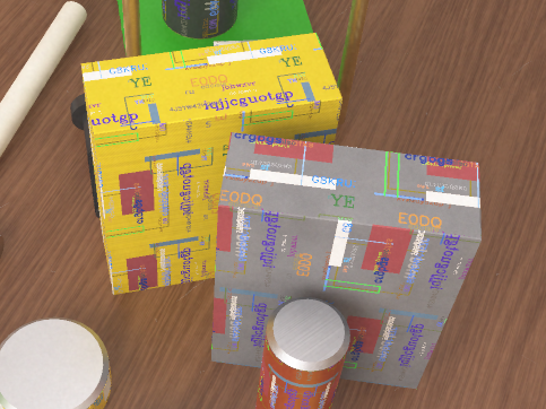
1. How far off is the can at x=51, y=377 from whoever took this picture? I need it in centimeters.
67.8
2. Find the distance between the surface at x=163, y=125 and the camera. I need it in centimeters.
61.5
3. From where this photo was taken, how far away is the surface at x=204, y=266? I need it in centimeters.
76.0
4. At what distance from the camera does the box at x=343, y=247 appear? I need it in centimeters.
59.5
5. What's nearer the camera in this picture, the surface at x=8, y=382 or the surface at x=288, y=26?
surface at x=8, y=382
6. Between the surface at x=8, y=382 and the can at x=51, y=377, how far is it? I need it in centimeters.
3.0
